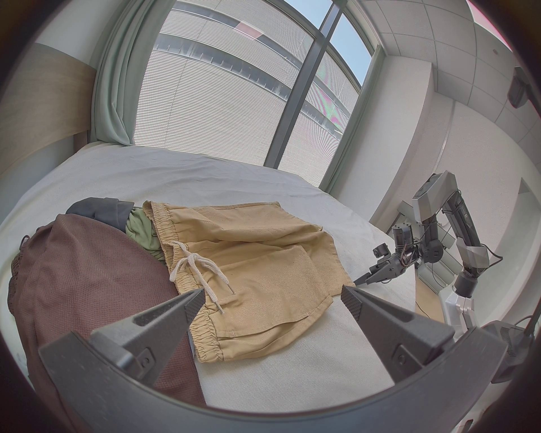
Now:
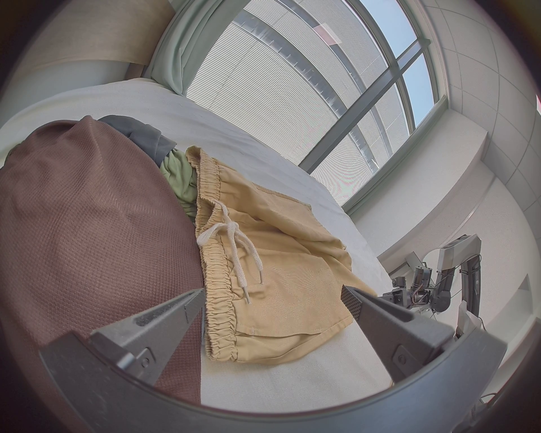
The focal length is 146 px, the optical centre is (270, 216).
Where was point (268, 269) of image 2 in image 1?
[240, 278]
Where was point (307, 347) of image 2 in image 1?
[294, 333]
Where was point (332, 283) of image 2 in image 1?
[310, 267]
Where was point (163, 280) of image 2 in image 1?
hidden
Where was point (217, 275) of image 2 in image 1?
hidden
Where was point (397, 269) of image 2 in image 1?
[394, 223]
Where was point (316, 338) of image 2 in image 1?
[303, 323]
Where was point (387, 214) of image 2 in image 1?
[365, 176]
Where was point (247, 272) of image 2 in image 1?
[219, 288]
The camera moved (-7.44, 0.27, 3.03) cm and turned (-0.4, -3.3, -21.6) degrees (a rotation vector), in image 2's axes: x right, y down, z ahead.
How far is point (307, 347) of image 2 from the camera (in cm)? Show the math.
In image 1: (294, 333)
Lens distortion: too large to triangulate
Depth ~ 15.7 cm
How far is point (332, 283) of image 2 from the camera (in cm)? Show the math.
In image 1: (310, 267)
Lens distortion: too large to triangulate
Depth ~ 28.0 cm
